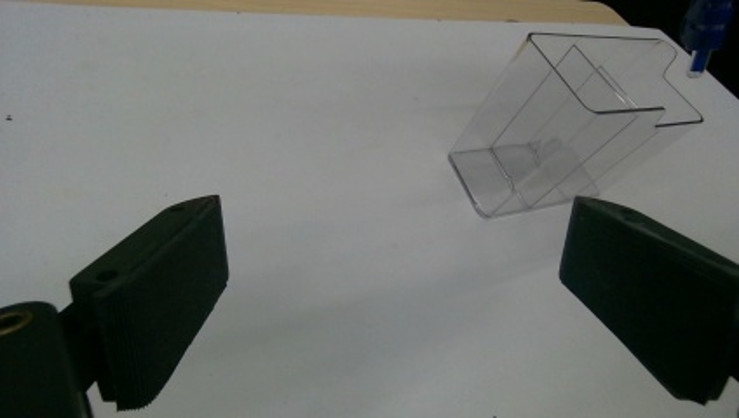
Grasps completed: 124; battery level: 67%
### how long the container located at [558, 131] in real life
roughly 6.4 inches

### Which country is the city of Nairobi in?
Nairobi is in Kenya.

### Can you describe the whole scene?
A clear, open-topped plastic container stands on a white surface towards the upper right. Two dark gripper fingers reach in from the lower left and lower right, and part of a blue object shows in the top right corner. A strip of light wood runs along the top edge.

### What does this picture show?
It shows a clear plastic container on a white surface, seen between the two dark fingers of a gripper.

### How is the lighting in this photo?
Rather dim, with soft shadows.

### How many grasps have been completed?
124 grasps have been completed.

